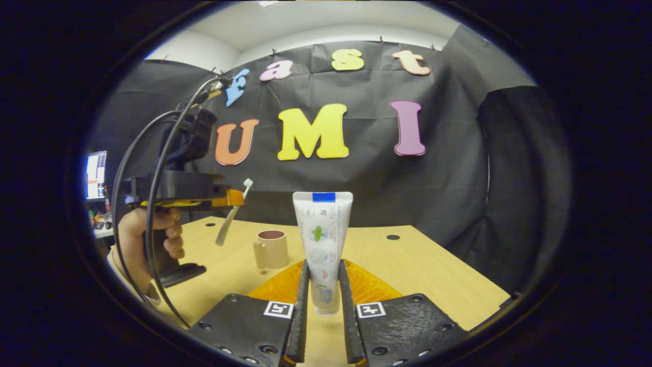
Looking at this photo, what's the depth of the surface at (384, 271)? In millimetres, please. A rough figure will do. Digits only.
357
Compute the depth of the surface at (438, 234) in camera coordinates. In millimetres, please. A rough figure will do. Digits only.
637
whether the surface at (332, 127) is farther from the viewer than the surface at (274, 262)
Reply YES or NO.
YES
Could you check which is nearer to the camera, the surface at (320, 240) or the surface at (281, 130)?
surface at (320, 240)
